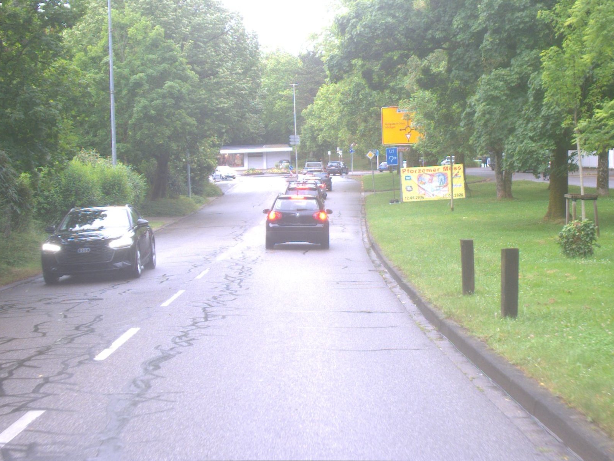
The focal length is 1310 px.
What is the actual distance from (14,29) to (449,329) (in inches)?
855

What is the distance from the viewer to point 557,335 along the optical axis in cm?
1250

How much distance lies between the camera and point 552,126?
35570 mm

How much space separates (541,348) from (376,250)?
22.1 meters

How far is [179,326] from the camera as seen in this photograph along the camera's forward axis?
50.3 ft

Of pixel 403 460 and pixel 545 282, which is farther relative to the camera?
pixel 545 282

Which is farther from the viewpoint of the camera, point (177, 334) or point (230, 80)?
point (230, 80)

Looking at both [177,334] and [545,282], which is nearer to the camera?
[177,334]

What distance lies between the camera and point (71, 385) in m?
10.6

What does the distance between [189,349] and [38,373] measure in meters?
1.97

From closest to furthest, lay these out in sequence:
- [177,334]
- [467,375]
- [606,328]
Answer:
[467,375]
[606,328]
[177,334]

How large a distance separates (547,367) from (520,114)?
27.2 meters

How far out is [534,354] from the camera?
11112 mm

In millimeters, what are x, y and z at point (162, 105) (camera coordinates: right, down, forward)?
(-5983, -5101, 54143)

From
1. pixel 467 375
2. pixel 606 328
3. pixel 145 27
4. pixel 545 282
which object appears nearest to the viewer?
pixel 467 375

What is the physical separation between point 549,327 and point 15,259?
54.6ft

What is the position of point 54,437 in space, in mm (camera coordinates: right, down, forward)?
(-1612, 1312, 8375)

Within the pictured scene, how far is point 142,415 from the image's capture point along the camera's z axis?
30.5ft

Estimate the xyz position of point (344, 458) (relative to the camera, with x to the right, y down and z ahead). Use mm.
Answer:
(213, 1307, 7593)

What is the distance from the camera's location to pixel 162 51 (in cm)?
5583

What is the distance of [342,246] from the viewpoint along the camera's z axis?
35.6m

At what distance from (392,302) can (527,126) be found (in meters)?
19.1

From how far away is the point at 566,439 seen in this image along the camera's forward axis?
27.3 ft
